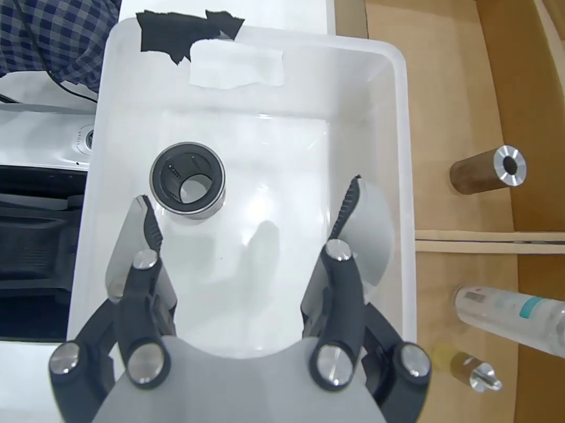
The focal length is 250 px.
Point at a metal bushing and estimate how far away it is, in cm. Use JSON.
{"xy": [189, 173], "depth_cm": 20.6}
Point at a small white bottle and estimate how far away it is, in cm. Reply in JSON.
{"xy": [515, 317], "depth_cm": 17.7}
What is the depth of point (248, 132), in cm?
25.3
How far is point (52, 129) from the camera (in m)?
0.473
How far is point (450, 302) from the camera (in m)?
0.240
